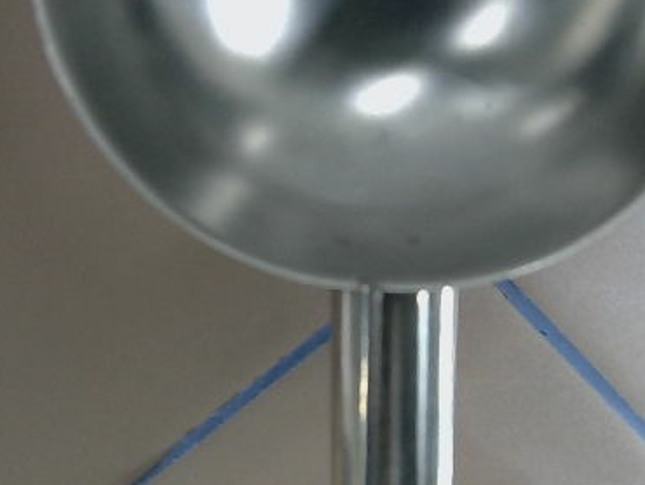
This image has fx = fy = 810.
the spot at column 488, row 191 camera depth = 137 mm.
the spot at column 628, row 283 z distance from camera = 478 mm.
the spot at column 276, row 28 or the spot at column 445, row 348 nearer camera = The spot at column 445, row 348.
sensor-to-spot at column 346, row 178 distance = 137 mm.
the spot at column 285, row 28 observed depth = 145 mm.
